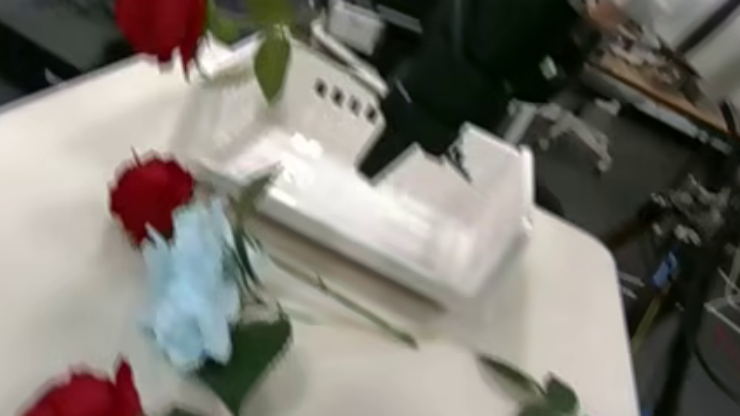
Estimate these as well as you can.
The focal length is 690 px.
> Imagine arms parked at each side of the frame. Which arm, right or left, would need to stretch less to reach the blue flower at 194,286?
left
> To slide the blue flower at 194,286 to the horizontal centre of the photo, which way should it move, left or right?
right
